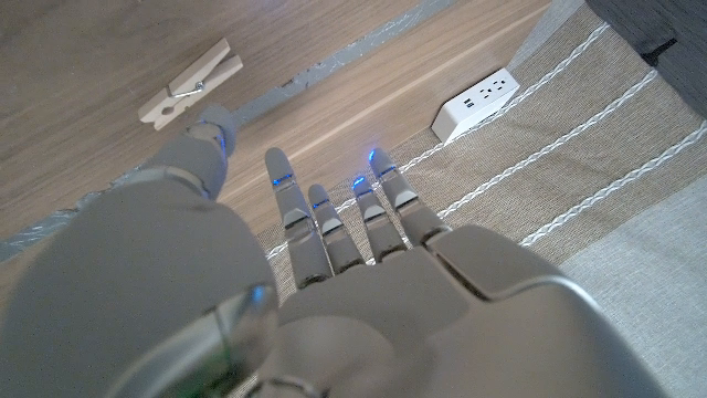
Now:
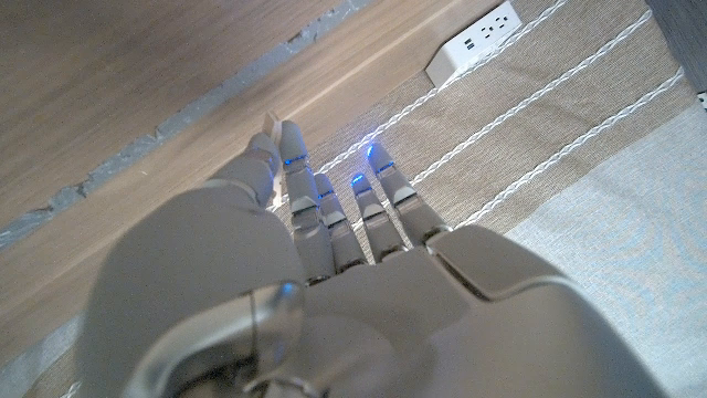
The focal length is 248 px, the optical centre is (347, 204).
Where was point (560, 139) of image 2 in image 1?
[579, 192]
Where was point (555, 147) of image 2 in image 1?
[573, 200]
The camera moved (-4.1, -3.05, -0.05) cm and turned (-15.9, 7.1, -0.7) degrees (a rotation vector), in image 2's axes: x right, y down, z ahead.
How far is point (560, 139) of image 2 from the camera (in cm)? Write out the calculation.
Same point in image 1: (579, 192)
Lens distortion: small
With the camera's turn undone = (579, 192) rotated by (15.9, -7.1, 0.7) degrees = (537, 128)
Shift in x = 537 - 560 = -23 px
Pixels from centre = 537 - 347 = 190 px
Depth = (focal length · move right - pixels from centre · move ahead) / shift = (248 · (-4.1) - 190 · (-0.05)) / (-23) = (-1016.8 - (-9.5)) / (-23) = -1007.3 / (-23) = 43.8 cm
